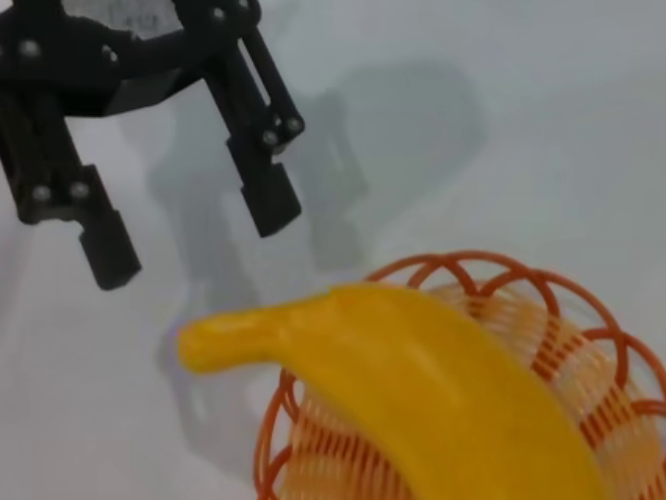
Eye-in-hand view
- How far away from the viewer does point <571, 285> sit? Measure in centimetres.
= 32.3
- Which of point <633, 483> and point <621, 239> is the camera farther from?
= point <621, 239>
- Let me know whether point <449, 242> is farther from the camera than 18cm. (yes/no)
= Yes
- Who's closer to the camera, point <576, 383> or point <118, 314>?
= point <576, 383>
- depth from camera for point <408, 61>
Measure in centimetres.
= 40.7
